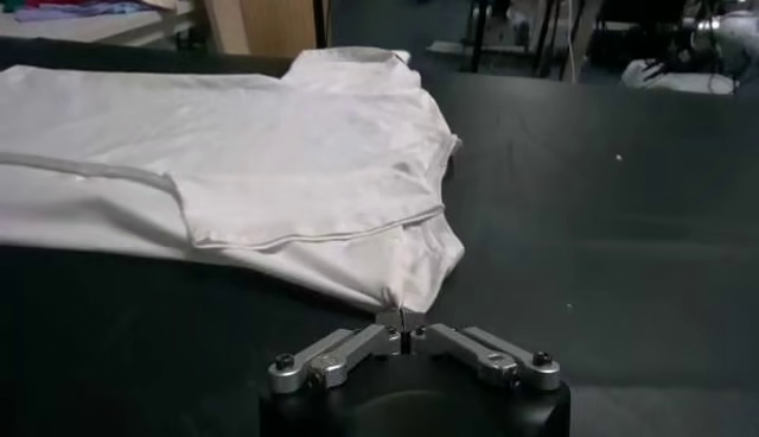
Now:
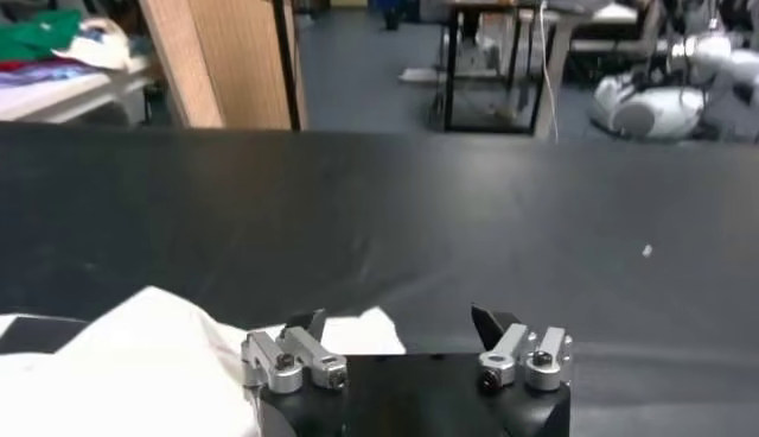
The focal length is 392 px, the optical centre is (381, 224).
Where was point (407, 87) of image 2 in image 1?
[433, 58]
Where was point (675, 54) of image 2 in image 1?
[701, 29]
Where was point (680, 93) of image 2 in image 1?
[709, 78]
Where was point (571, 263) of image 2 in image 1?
[554, 160]
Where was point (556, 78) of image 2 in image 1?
[581, 51]
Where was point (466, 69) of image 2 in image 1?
[494, 44]
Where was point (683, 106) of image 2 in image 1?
[711, 90]
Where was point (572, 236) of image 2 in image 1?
[559, 144]
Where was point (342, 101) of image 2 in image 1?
hidden
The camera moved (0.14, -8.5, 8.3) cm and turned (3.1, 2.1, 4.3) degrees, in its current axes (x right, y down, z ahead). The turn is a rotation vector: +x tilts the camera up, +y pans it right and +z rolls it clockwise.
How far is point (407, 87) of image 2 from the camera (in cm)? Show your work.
Match in image 1: (433, 58)
Lens distortion: small
Corrected for the turn = (433, 58) rotated by (-3.1, -2.1, -4.3) degrees = (406, 80)
Disparity in y = 80 - 87 = -7 px, too small to triangulate
Depth by eye: about 319.8 cm
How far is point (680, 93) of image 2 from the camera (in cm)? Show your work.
Match in image 1: (709, 78)
Lens distortion: small
Corrected for the turn = (709, 78) rotated by (-3.1, -2.1, -4.3) degrees = (669, 83)
Disparity in x = 669 - 680 = -11 px
Pixels from centre = 669 - 381 = 288 px
Depth = (focal length * move right - pixels from centre * move ahead) / disparity = (392 * 0.14 - 288 * 8.3) / (-11) = (54.88 - 2390.4) / (-11) = -2335.52 / (-11) = 212.3 cm
